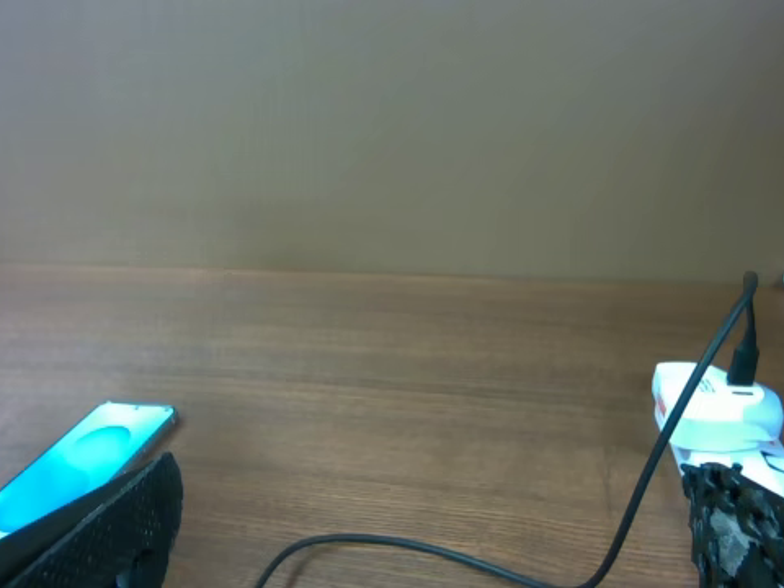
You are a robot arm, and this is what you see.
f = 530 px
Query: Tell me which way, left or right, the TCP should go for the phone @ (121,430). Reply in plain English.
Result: Relative to the end effector, the phone @ (121,430) falls on the left.
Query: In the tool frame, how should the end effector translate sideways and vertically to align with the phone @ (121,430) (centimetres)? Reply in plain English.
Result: The alignment correction needed for the phone @ (121,430) in the gripper frame is 23.4 cm to the left and 18.3 cm down.
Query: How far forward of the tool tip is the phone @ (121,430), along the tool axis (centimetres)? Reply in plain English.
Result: Counting only the direction the gripper points, the phone @ (121,430) is ahead of the jaw tips by 23.7 cm.
